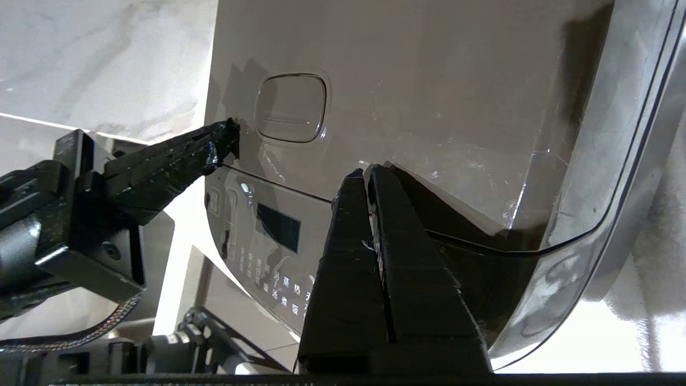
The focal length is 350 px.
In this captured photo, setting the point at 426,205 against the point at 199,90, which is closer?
the point at 426,205

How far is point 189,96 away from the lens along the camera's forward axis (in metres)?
0.702

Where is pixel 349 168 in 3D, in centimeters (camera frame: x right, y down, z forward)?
(0.4, -1.2, 16.4)

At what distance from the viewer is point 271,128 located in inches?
8.17

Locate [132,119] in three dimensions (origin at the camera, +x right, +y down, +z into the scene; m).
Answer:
(-0.393, -0.139, 0.643)

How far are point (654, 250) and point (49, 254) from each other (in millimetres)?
329

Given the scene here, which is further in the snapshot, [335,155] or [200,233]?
[200,233]

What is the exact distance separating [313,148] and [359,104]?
0.035 meters

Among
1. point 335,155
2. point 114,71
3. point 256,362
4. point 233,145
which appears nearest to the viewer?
point 335,155

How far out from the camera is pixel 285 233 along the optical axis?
183 millimetres

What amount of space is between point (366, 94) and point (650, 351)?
23.5 cm

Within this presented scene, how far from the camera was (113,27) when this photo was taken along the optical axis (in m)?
0.594

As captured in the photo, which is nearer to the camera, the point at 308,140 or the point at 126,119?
the point at 308,140

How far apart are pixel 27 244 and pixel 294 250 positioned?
0.131 meters

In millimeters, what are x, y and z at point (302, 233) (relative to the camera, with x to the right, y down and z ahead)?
(-20, 20, 173)

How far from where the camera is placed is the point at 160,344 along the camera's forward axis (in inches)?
20.80

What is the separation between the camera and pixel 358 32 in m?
0.167

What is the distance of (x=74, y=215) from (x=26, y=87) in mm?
548

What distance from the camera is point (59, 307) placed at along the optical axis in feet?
3.871

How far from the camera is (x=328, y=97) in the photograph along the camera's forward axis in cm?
18.0

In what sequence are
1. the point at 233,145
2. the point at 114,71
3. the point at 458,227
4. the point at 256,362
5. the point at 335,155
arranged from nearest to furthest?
the point at 458,227 < the point at 335,155 < the point at 233,145 < the point at 256,362 < the point at 114,71

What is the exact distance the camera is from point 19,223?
0.170 meters
